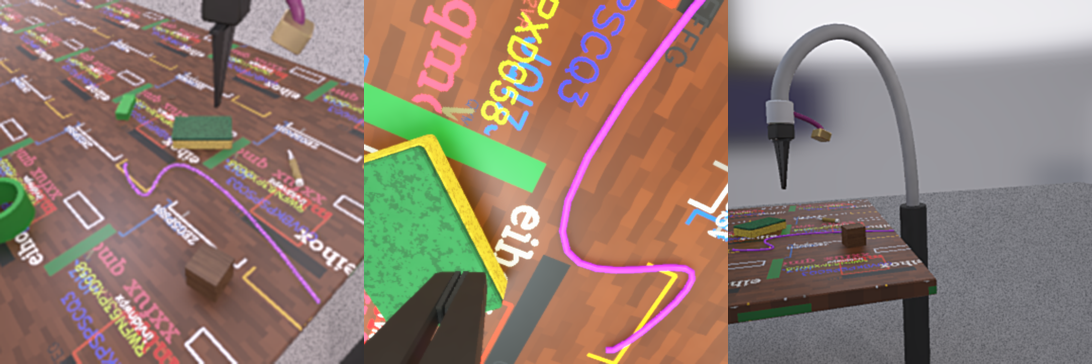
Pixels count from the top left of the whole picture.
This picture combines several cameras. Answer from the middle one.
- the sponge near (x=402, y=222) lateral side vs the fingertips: left
